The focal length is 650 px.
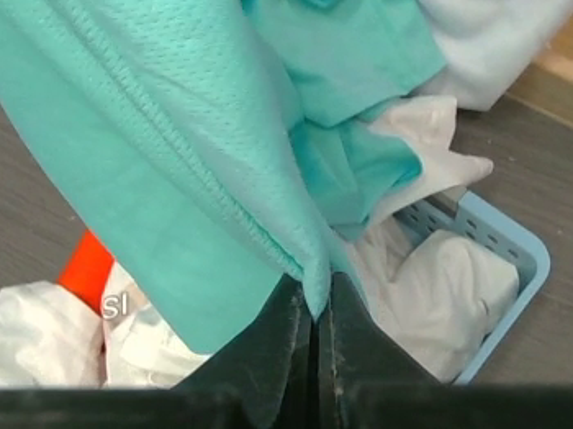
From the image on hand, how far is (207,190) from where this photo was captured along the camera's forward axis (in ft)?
0.45

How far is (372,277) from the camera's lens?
35.6 centimetres

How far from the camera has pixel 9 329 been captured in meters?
0.37

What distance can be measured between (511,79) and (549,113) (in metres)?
0.07

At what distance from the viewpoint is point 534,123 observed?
46.7 centimetres

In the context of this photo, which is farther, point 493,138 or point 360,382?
point 493,138

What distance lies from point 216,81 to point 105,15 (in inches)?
0.94

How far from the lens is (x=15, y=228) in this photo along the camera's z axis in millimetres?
532

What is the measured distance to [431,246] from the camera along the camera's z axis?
1.271ft

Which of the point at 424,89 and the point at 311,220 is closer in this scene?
the point at 311,220

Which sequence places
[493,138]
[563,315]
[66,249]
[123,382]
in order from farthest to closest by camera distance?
[66,249] > [493,138] > [563,315] > [123,382]

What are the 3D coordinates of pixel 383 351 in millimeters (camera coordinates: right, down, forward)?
(14, 20, 93)

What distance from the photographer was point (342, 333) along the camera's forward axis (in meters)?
0.10

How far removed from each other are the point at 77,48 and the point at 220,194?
0.04 meters

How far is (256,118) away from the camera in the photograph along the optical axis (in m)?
0.13

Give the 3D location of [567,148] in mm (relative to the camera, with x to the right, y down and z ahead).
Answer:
(204, -48, 454)

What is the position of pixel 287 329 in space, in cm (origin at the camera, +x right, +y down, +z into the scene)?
(0.0, 1.8, 10.4)

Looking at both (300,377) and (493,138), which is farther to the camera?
(493,138)

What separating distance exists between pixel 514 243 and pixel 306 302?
0.27m

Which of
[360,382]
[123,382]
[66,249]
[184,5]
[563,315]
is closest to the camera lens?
[360,382]

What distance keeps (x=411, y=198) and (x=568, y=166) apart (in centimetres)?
15.4

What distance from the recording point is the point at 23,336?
369mm

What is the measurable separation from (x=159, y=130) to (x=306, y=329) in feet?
0.17
